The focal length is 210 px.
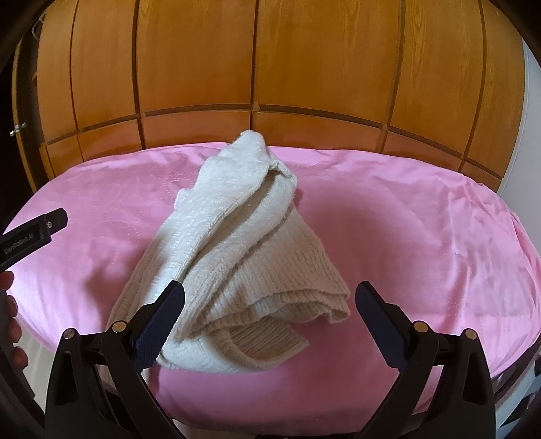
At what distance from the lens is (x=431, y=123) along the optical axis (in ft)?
1.482

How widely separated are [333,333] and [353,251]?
13.7 cm

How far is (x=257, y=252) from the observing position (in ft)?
0.762

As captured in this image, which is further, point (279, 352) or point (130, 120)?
point (130, 120)

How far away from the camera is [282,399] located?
0.155 m

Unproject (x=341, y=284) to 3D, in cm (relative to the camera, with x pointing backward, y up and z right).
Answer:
(-21.9, -6.2, 7.6)

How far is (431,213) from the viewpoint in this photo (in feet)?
1.310

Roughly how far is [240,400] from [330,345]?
112mm

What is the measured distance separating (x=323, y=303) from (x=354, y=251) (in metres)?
0.141

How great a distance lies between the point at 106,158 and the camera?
560 mm

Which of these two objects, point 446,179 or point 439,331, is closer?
point 439,331

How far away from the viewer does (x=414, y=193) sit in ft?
1.491

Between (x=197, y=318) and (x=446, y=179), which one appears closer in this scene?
(x=197, y=318)

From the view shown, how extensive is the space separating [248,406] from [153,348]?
148 millimetres

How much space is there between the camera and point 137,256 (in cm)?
27.6

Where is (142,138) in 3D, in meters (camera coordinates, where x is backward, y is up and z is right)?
(-0.585, 0.315, -0.454)

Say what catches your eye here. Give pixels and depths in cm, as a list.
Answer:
- cream knitted garment [243, 250]: 22.2 cm
- pink bedspread [406, 230]: 35.0 cm

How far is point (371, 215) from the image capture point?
375 mm
